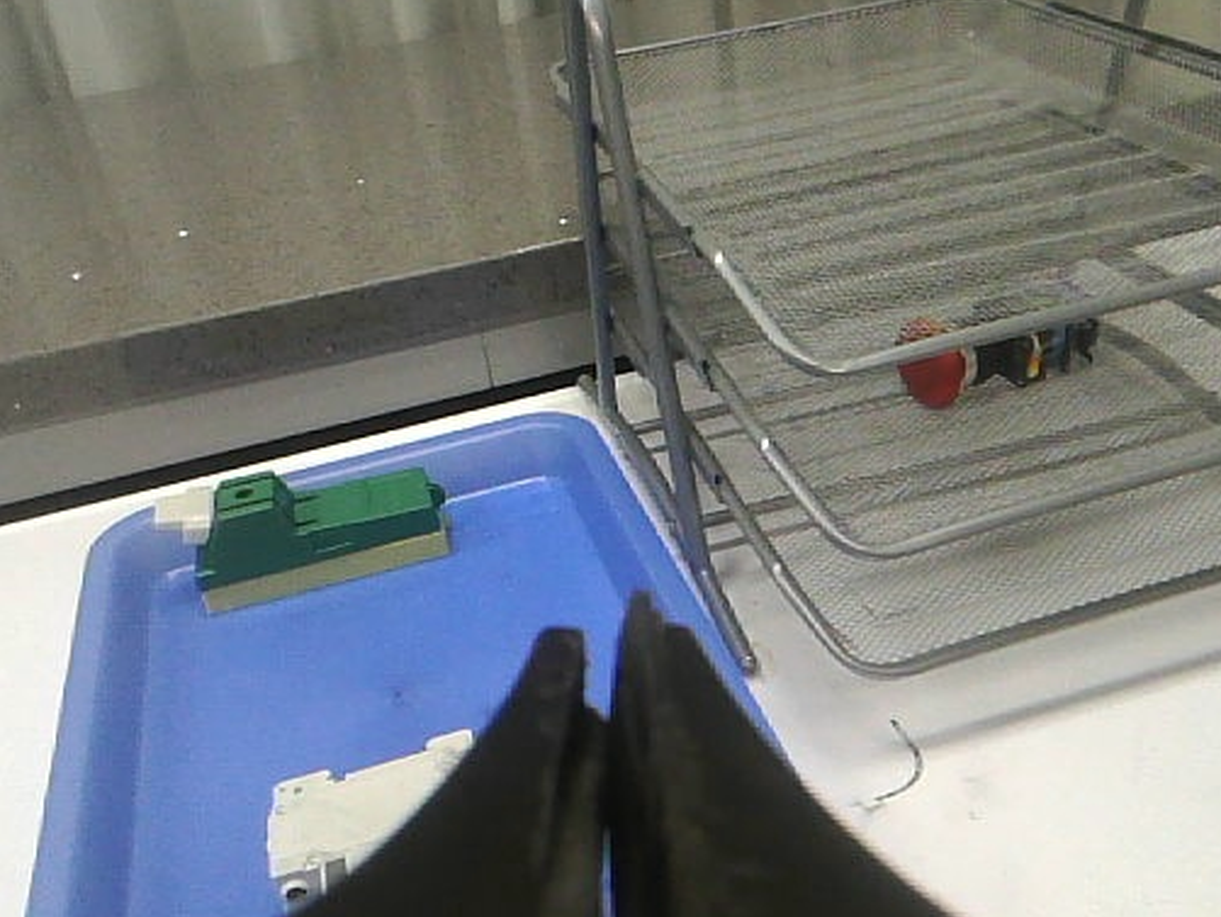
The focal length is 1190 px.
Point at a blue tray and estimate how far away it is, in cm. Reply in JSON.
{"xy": [193, 711], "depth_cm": 52.3}
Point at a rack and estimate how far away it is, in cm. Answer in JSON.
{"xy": [842, 200], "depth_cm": 53.7}
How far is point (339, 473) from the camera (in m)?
0.62
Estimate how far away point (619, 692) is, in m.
0.11
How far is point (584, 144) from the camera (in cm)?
55.7
